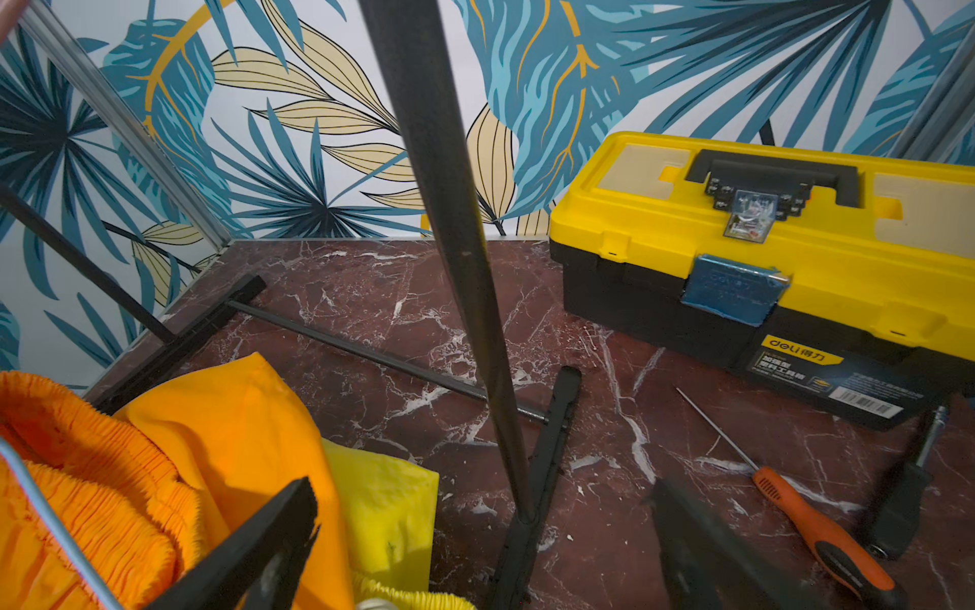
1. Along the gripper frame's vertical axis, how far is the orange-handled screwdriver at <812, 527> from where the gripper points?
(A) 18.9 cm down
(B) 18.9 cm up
(A) 18.9 cm down
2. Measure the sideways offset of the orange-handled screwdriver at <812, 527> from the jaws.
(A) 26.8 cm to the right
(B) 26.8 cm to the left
(A) 26.8 cm to the right
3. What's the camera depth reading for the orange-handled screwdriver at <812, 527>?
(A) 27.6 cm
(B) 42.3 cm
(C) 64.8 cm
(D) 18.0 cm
(A) 27.6 cm
